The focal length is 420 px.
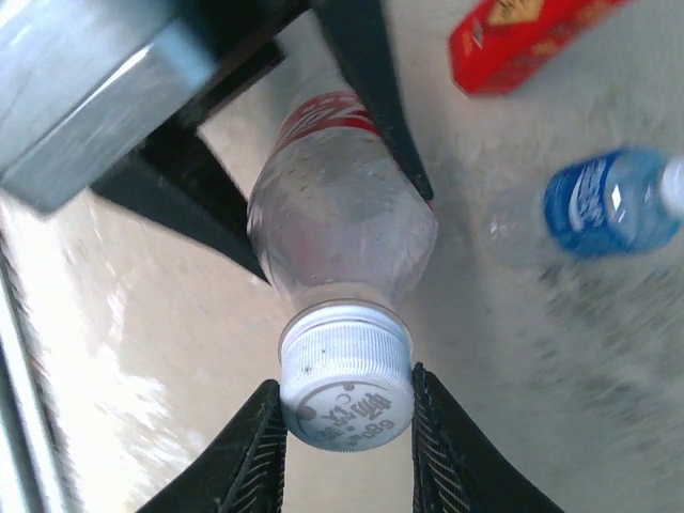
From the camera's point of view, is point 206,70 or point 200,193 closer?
point 206,70

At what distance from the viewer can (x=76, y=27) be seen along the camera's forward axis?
5.5cm

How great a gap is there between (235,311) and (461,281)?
175 mm

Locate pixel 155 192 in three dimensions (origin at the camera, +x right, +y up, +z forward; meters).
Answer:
(-0.056, 0.018, 0.126)

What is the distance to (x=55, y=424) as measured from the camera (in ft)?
0.84

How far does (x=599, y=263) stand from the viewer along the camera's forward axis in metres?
0.37

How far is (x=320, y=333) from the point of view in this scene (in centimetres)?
8.9

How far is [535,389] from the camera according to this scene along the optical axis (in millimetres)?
342

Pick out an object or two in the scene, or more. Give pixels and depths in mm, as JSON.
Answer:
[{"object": "white cap", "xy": [345, 374], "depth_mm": 83}, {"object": "red-label bottle", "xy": [342, 214], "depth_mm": 125}]

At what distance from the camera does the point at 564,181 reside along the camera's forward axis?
0.26 metres

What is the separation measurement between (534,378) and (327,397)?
313 millimetres

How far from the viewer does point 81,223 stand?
0.892ft

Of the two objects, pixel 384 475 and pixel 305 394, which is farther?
pixel 384 475

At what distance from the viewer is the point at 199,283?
0.29 metres

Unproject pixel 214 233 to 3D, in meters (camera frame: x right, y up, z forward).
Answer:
(-0.043, 0.007, 0.140)

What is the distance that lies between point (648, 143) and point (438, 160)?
0.22 m

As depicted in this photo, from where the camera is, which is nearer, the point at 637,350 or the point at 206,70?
the point at 206,70

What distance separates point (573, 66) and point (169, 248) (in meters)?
0.39
